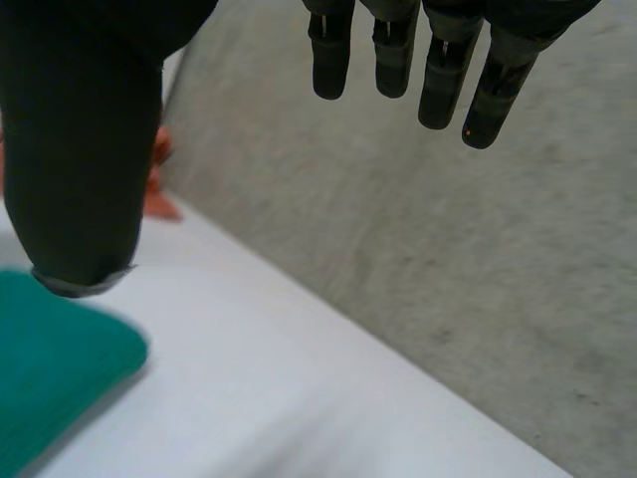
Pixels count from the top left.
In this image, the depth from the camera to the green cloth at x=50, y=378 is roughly 307mm.
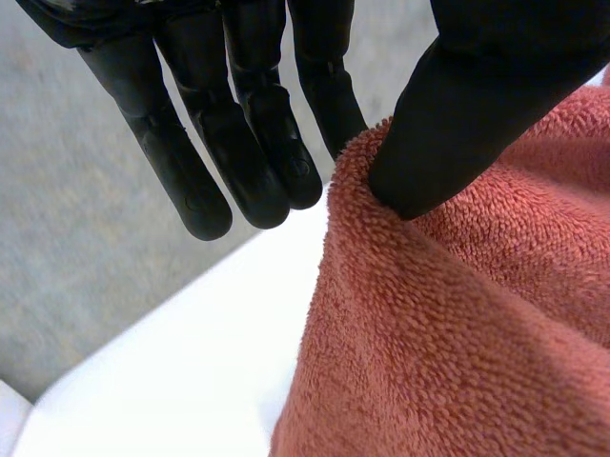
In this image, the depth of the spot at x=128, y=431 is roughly 378mm.
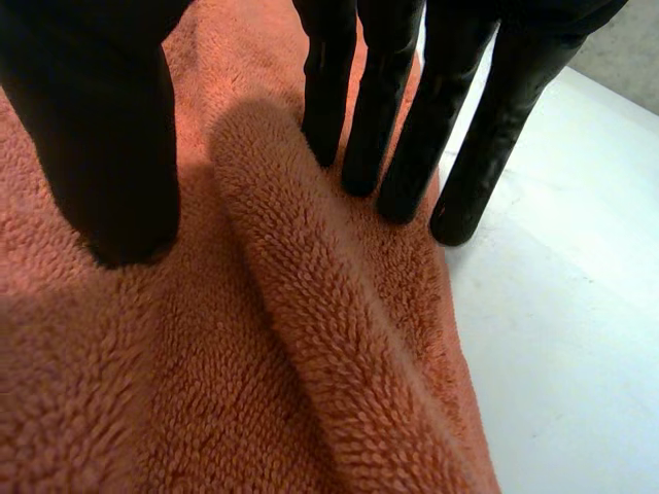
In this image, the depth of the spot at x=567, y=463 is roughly 107mm.
